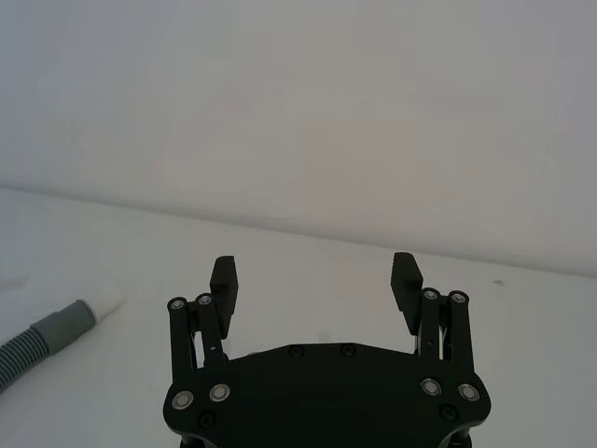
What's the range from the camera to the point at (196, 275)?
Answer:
333 mm.
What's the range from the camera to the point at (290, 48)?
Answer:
336 mm.
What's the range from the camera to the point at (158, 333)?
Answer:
279 mm.
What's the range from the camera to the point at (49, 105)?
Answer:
412 mm.
